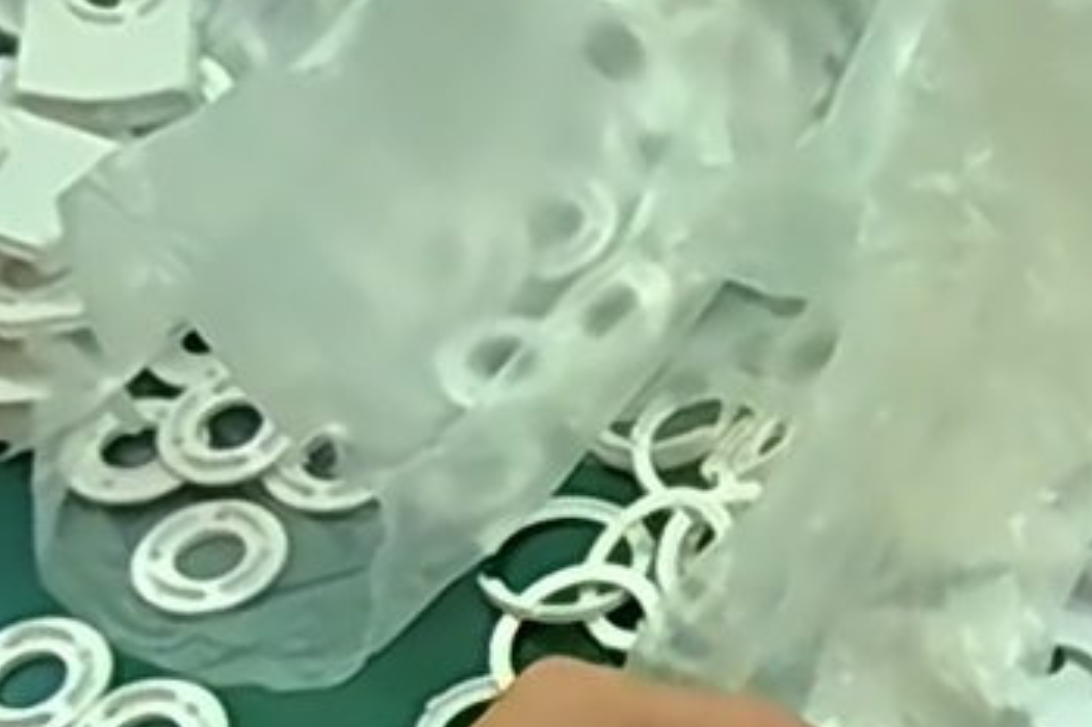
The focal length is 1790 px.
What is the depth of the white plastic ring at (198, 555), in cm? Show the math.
Edges: (129, 557), (287, 557)
True size ≈ 4.7 cm
Size in pixels = 287 - 129 = 158 px
Distance from the camera = focal length * true size / size in pixels = 1790 * 4.7 / 158 = 53.2 cm
